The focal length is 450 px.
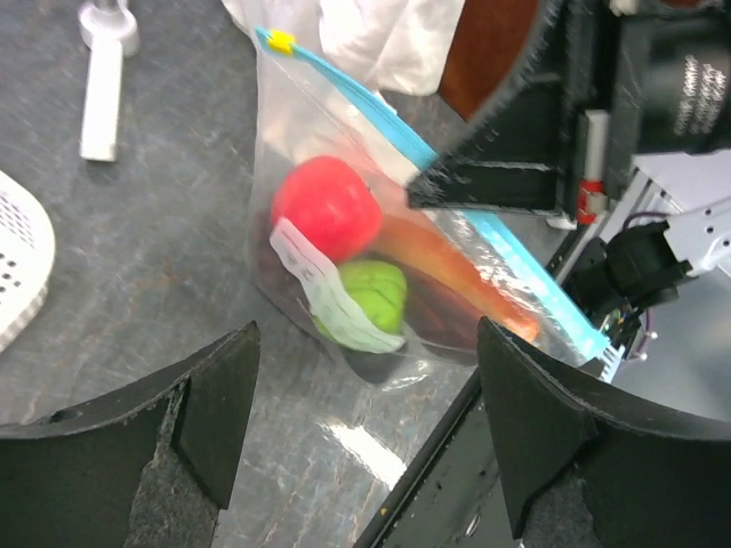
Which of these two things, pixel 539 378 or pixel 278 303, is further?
pixel 278 303

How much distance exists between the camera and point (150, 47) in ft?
1.75

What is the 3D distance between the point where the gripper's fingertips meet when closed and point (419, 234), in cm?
11.4

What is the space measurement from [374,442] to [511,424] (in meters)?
0.35

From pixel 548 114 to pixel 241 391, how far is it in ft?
0.57

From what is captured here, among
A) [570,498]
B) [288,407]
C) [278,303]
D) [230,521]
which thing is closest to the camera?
[570,498]

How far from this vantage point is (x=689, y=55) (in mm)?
172

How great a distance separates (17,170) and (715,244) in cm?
68.5

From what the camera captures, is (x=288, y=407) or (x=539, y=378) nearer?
(x=539, y=378)

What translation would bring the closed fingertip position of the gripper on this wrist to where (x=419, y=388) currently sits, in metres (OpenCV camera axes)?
(0.052, 0.101, 0.324)

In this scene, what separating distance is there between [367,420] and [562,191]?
12.23 inches

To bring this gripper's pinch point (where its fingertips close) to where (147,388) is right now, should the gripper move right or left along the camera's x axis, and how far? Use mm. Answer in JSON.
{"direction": "left", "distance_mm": 44}

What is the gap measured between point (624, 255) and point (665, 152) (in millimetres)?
337

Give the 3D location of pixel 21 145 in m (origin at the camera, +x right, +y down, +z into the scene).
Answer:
(-0.348, -0.129, 0.438)

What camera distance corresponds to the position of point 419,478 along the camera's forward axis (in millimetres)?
438

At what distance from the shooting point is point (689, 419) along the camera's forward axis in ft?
0.23

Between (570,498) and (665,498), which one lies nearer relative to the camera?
(665,498)

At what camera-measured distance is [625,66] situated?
0.549ft

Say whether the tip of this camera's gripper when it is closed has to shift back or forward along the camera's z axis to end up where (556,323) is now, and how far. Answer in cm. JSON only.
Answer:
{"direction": "forward", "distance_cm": 7.0}

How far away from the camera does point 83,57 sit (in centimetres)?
49.8

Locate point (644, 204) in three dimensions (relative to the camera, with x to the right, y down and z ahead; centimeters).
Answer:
(44.4, -11.5, 72.2)

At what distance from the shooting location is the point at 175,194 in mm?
470

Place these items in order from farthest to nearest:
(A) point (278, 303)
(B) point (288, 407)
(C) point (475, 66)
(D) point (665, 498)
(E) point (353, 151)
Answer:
(C) point (475, 66) > (A) point (278, 303) > (B) point (288, 407) > (E) point (353, 151) > (D) point (665, 498)

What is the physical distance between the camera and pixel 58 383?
1.218ft

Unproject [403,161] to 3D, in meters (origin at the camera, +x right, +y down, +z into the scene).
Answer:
(0.017, -0.061, 0.239)

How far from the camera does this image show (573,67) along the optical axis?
0.18 m

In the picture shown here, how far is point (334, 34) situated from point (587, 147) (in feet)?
0.75
